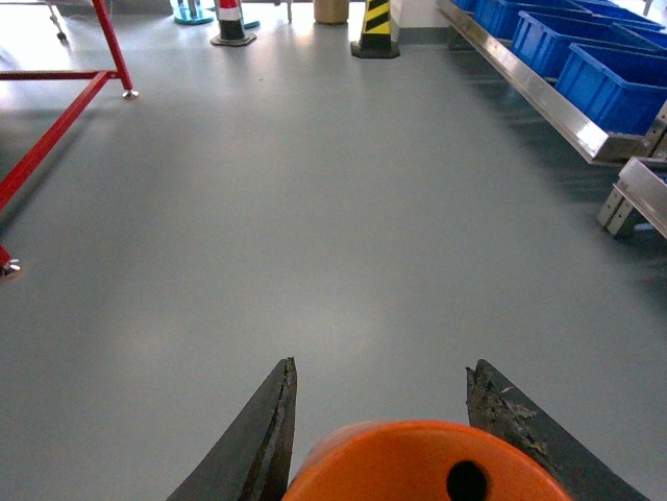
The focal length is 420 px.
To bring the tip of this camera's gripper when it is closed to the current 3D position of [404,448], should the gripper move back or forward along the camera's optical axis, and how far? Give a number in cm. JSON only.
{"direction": "back", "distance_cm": 3.1}

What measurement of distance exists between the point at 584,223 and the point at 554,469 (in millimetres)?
1816

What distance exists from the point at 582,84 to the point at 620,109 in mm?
191

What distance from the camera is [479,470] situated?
0.244 ft

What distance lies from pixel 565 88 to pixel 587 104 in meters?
0.159

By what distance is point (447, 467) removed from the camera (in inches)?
2.80

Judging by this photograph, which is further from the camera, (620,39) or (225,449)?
(620,39)

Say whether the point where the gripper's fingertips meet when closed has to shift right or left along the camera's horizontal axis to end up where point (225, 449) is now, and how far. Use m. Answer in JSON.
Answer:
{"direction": "left", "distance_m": 0.029}

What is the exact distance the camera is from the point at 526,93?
176.8 centimetres

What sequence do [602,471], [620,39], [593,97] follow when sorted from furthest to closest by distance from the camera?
[620,39], [593,97], [602,471]

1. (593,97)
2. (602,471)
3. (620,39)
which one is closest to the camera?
(602,471)

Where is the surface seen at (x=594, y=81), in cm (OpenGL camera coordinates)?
(89.6, 63.1, -145.0)

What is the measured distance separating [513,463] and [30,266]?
1.713 meters

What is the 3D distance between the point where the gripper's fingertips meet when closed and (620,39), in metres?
2.488

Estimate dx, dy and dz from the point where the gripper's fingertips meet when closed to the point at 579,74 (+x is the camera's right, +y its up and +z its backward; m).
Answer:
(0.877, 0.712, -1.420)

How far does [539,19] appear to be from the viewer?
6.274 feet

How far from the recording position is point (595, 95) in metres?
1.443

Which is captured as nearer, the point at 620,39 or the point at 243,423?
the point at 243,423

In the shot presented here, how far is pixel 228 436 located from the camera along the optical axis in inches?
3.20

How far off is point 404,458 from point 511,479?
2.0 cm

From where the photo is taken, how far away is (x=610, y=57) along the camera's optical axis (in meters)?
1.604

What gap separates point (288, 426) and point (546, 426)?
47mm

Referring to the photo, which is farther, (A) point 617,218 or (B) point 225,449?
(A) point 617,218

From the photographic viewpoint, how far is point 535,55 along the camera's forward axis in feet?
5.838

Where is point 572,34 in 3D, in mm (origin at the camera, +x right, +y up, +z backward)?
(1117, 1086, -1978)

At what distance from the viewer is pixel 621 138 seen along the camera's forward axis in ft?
4.478

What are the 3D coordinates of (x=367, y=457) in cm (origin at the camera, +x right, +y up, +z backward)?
(0.5, -3.3, -7.0)
